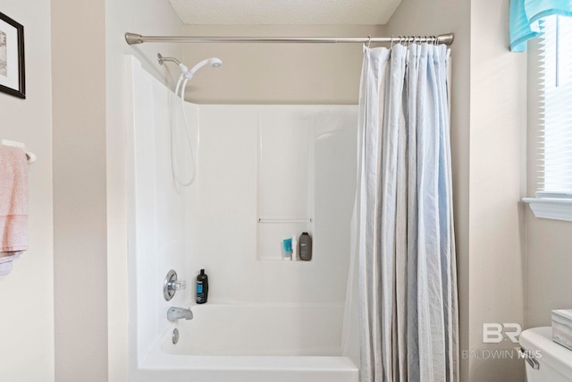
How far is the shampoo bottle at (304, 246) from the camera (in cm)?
236.7
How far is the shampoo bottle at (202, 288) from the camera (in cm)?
231.8
